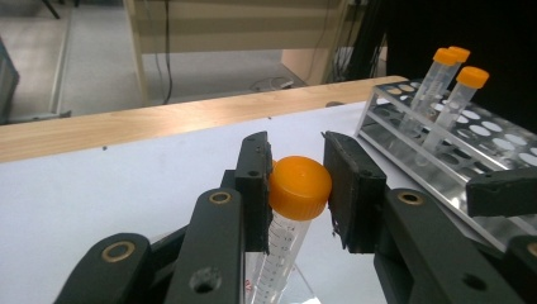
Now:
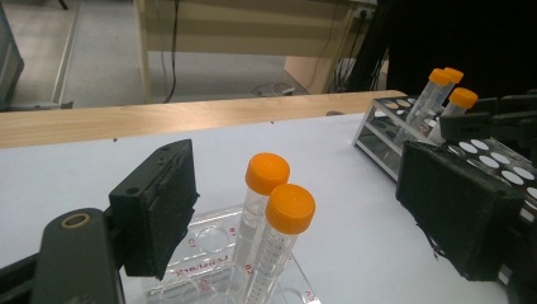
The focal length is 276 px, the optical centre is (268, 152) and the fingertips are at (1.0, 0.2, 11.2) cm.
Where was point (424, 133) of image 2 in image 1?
[431, 118]
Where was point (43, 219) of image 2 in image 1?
[29, 240]
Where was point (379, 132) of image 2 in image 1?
[382, 120]
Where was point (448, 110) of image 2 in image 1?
[457, 92]
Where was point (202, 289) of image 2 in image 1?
out of view
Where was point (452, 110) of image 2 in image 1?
[461, 92]
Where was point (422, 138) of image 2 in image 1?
[429, 124]
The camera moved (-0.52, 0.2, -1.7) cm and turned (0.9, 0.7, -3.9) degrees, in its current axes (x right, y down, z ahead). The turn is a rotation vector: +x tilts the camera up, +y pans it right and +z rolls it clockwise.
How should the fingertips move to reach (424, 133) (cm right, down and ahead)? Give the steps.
In image 1: (431, 118)
Lens distortion: small
Without the rotation = (431, 118) rotated by (-0.9, -0.7, 3.9) degrees = (428, 134)
Disparity in x = 428 − 424 = 4 px, too small to triangulate
Depth ≈ 30.1 cm
Right of the camera ≈ 17.2 cm
Down from the camera ≈ -2.0 cm
From the fingertips = (right, down, depth) − fingertips = (17.2, -2.0, 30.1) − (1.0, 0.2, 11.2) = (16.2, -2.2, 18.9) cm
Between the fingers? no
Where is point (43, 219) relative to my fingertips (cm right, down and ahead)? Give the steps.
In image 1: (29, 240)
Lens distortion: small
Without the rotation = (29, 240) rotated by (-0.9, -0.7, 3.9) degrees = (16, 229)
Disparity in x = 16 − 43 = -27 px
Pixels from centre = 16 − 268 = -252 px
Depth = (focal length × move right − pixels from centre × move ahead) ÷ disparity = (276 × (-0.52) − (-252) × (-1.7)) ÷ (-27) = (-143.52 − 428.4) ÷ (-27) = -571.92 ÷ (-27) = 21.2 cm
Right of the camera ≈ -17.5 cm
Down from the camera ≈ 5.3 cm
From the fingertips = (right, down, depth) − fingertips = (-17.5, 5.3, 21.2) − (1.0, 0.2, 11.2) = (-18.5, 5.1, 10.0) cm
Between the fingers? no
